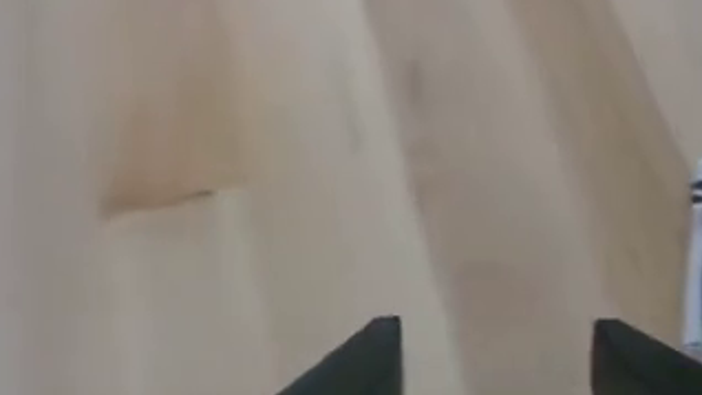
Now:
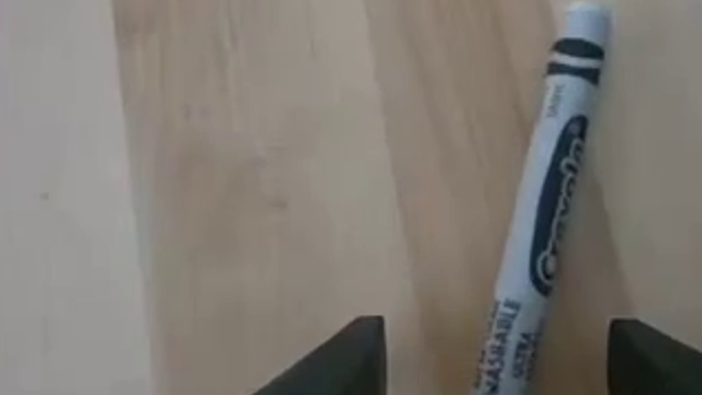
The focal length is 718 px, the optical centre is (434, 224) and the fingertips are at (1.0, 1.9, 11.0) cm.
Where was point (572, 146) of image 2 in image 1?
out of view
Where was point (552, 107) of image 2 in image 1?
[701, 221]
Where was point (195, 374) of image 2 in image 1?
out of view
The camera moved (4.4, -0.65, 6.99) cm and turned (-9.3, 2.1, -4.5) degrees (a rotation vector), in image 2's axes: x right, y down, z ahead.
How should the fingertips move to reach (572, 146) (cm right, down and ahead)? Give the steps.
Same point in image 1: out of view, so can't triangulate
Depth ~ 11.1 cm
Right of the camera = (x - centre x) * depth / focal length = (572 - 434) * 11.1 / 718 = 2.1 cm
Down from the camera = (y - centre y) * depth / focal length = (146 - 224) * 11.1 / 718 = -1.2 cm
Offset = (right, down, depth) - fingertips = (2.1, -1.2, 11.1) - (1.0, 1.9, 11.0) = (1.1, -3.1, 0.1) cm
Between the fingers? no
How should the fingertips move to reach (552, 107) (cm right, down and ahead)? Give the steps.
Same point in image 1: (701, 221)
Lens distortion: small
With the camera's turn undone = (701, 221) rotated by (9.3, -2.1, 4.5) degrees = (678, 124)
Shift in x = 678 - 552 = 126 px
Pixels from centre = 678 - 434 = 244 px
Depth = (focal length * move right - pixels from centre * move ahead) / shift = (718 * 4.4 - 244 * 6.99) / 126 = (3159.2 - 1705.56) / 126 = 1453.64 / 126 = 11.5 cm
Right of the camera = (x - centre x) * depth / focal length = (552 - 434) * 11.5 / 718 = 1.9 cm
Down from the camera = (y - centre y) * depth / focal length = (107 - 224) * 11.5 / 718 = -1.9 cm
Offset = (right, down, depth) - fingertips = (1.9, -1.9, 11.5) - (1.0, 1.9, 11.0) = (0.9, -3.8, 0.5) cm
Between the fingers? no
